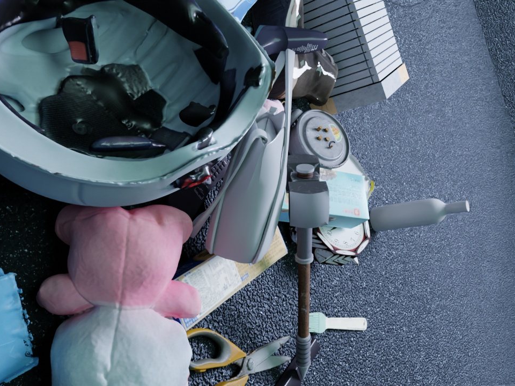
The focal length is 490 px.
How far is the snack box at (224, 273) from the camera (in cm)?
59.0
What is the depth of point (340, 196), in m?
0.70
